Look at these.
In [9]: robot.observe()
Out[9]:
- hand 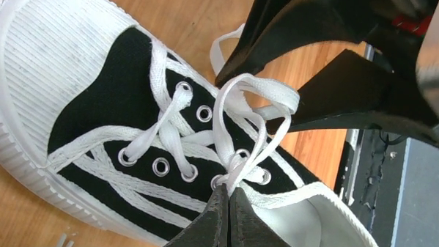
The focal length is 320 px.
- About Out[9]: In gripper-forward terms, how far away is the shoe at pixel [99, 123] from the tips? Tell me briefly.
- Looks like 0.7 inches.
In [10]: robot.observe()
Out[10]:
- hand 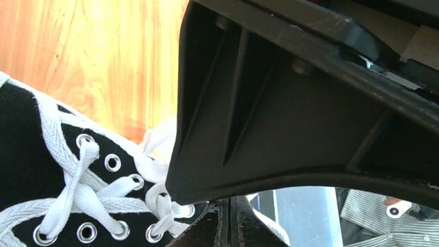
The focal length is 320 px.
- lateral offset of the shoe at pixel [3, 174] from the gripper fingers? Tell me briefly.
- Just about 3.3 inches to the left.
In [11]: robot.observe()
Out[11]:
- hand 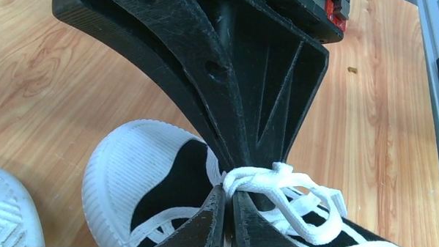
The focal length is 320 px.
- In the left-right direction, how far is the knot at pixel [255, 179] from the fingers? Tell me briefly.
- My estimate is 0.4 inches to the right.
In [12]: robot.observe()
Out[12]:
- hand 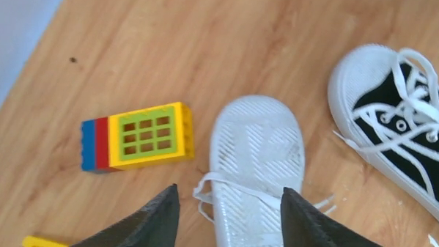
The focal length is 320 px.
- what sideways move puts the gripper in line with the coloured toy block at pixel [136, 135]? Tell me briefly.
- Something like 4.4 inches to the left.
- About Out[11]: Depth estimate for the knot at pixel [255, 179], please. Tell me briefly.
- Maybe 5.2 inches.
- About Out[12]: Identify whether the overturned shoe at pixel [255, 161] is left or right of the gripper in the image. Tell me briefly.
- Right.
